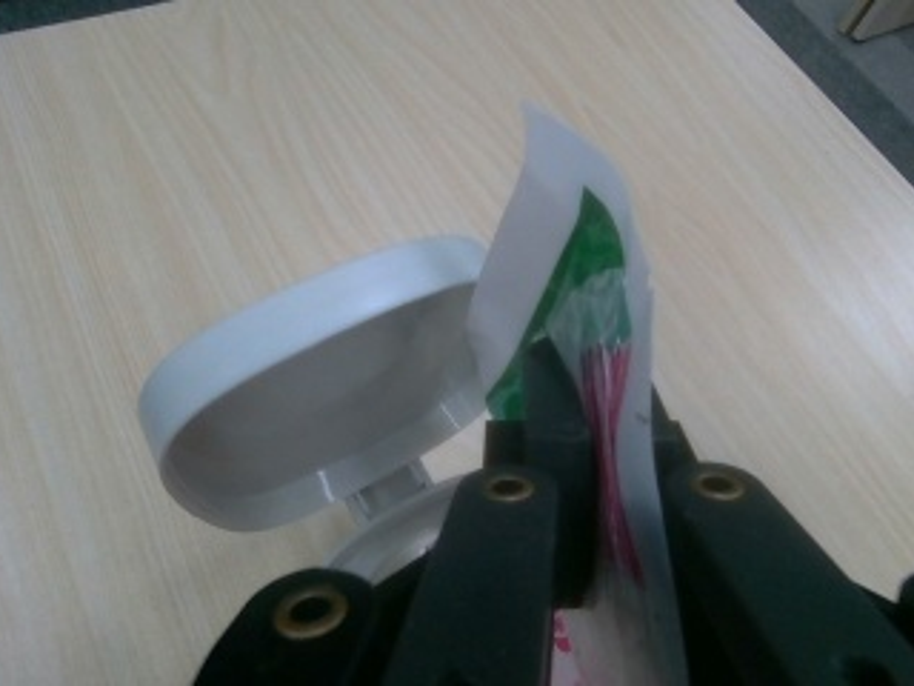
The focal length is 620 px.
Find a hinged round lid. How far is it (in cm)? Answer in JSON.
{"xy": [309, 395], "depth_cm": 11.2}
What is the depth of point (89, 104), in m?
0.326
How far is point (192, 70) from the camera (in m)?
0.347
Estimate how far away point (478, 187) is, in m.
0.341
